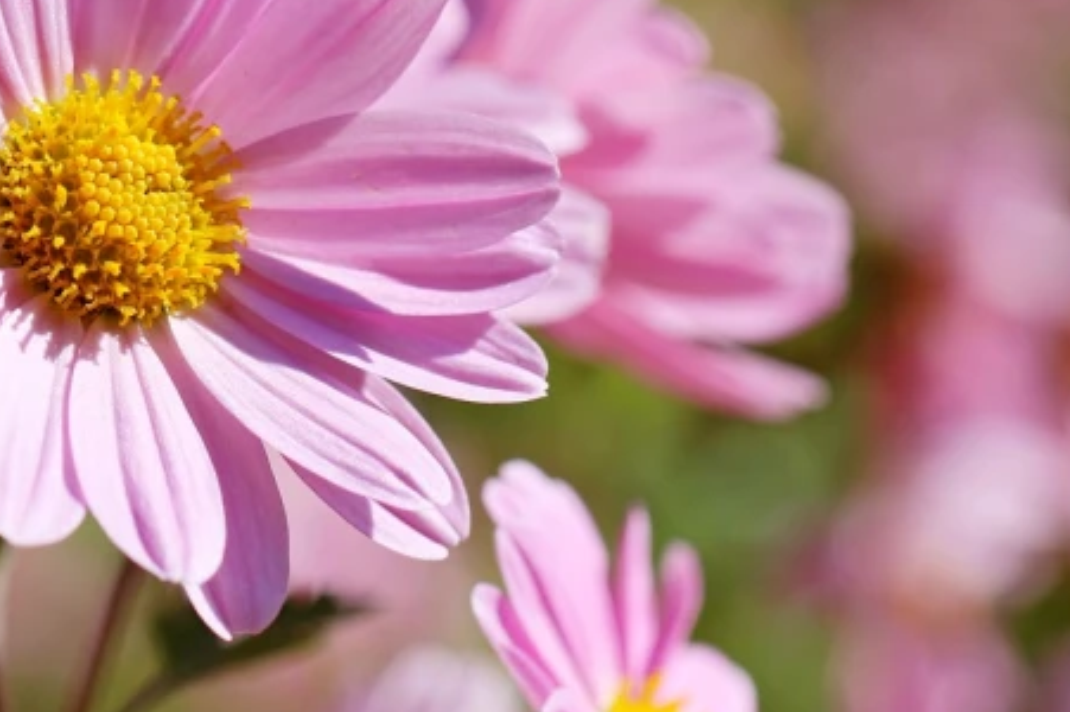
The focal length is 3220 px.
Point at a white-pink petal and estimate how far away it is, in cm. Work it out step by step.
Pixel: (395, 186)
Edge pixels: (243, 193), (553, 176)
Size in the image = √((553 - 243)² + (193 - 176)²) = 310 px
Real size ≈ 1.7 cm
Depth = focal length × real size / size in the image = 3220 × 1.7 / 310 = 17.7 cm
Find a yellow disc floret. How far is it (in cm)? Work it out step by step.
Pixel: (117, 200)
Edge pixels: (15, 117), (217, 285)
Size in the image = √((217 - 15)² + (285 - 117)²) = 263 px
Real size ≈ 1.5 cm
Depth = focal length × real size / size in the image = 3220 × 1.5 / 263 = 18.4 cm
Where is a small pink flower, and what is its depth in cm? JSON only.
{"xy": [141, 174], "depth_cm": 18.4}
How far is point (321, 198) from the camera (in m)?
0.184
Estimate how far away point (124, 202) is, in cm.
18.2
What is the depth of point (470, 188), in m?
0.178
